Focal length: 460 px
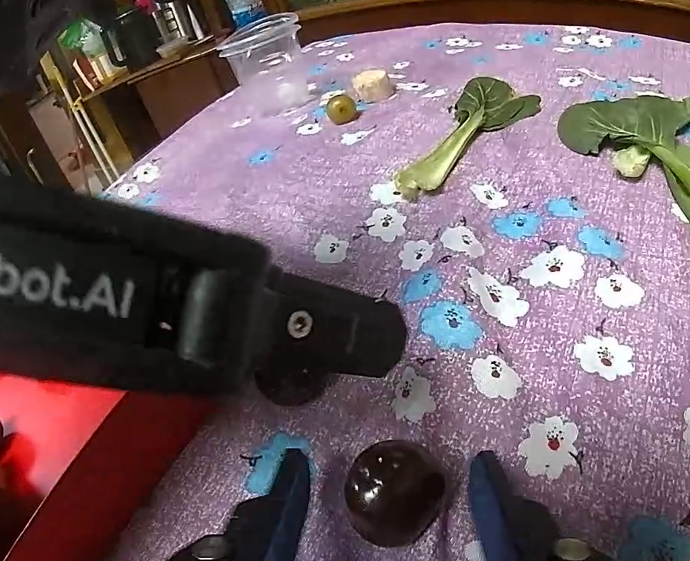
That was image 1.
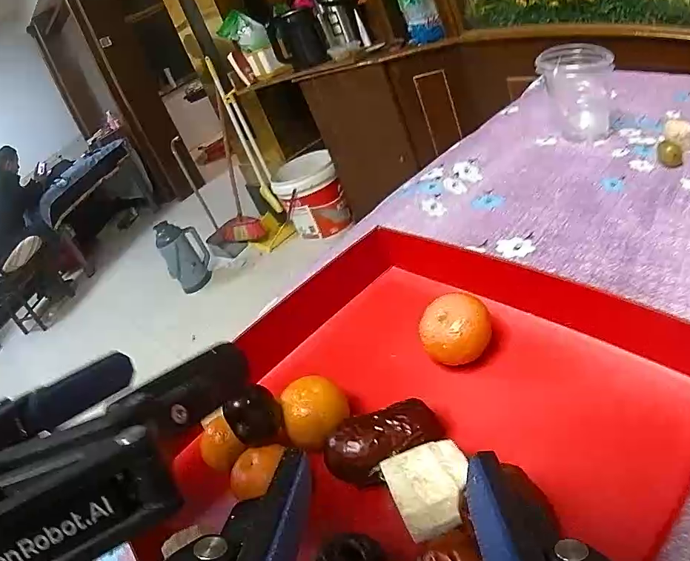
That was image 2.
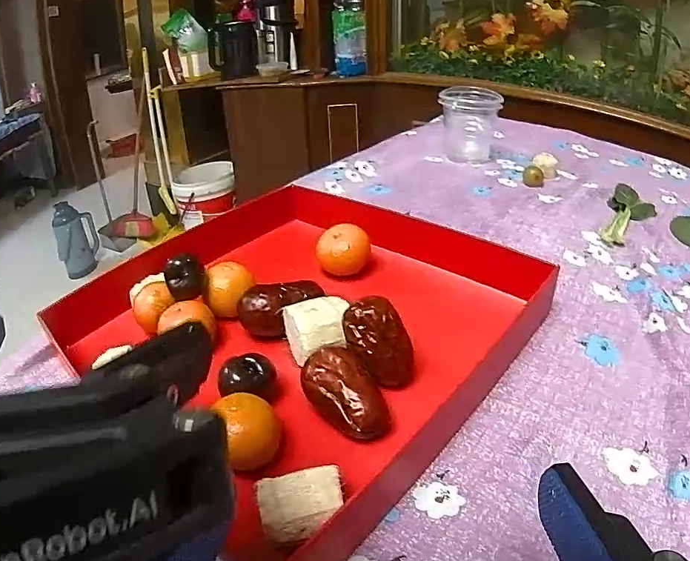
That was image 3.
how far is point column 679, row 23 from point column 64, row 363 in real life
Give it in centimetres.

153.8

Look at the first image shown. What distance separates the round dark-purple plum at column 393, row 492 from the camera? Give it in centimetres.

10.2

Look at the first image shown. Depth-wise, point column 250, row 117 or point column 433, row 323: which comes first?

point column 433, row 323

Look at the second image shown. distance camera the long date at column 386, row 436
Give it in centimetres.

17.9

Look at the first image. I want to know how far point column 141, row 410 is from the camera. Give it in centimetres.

13.9

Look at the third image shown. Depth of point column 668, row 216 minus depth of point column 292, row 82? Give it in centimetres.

-106.1

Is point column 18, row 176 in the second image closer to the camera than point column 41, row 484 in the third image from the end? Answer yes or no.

no

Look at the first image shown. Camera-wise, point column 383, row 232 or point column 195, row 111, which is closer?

point column 383, row 232

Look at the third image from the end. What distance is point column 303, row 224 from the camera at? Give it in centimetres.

24.0

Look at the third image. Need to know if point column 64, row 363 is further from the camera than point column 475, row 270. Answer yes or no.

no

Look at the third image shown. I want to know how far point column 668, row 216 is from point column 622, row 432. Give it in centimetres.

34.7

